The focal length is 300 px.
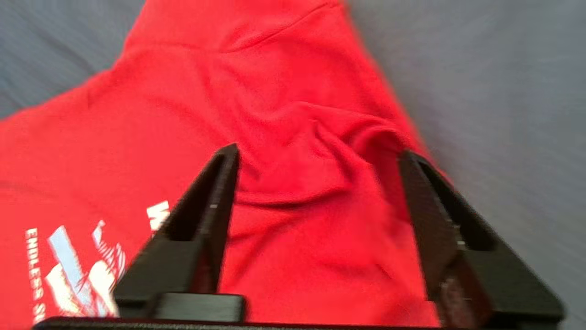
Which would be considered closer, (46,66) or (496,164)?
(496,164)

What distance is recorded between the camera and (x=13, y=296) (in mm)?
302

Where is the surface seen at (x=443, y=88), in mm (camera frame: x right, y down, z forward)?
(95, -50, 189)

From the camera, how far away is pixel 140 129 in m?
0.254

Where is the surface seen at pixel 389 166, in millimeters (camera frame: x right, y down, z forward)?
(62, 0, 195)

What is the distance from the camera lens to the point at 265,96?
21.3 cm

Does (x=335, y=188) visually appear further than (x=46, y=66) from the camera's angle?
No

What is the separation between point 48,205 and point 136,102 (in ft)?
0.478

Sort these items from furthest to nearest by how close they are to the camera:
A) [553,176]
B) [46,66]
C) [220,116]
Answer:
[46,66], [220,116], [553,176]

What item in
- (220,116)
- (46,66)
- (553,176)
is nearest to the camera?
(553,176)

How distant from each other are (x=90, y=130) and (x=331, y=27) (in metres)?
0.237

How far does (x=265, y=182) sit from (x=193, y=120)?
0.078 m

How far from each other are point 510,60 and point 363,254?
14.9cm

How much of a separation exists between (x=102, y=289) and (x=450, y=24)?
348 millimetres

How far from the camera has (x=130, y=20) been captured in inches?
11.10

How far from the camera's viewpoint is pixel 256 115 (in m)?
0.215

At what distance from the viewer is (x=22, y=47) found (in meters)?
0.328

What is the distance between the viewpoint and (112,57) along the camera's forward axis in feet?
0.940

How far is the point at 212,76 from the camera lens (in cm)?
23.0

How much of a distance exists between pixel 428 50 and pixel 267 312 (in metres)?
0.213

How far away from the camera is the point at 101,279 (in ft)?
0.870

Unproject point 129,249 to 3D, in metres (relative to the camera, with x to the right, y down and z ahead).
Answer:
(-0.143, 0.072, 0.255)

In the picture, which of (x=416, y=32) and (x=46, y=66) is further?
(x=46, y=66)
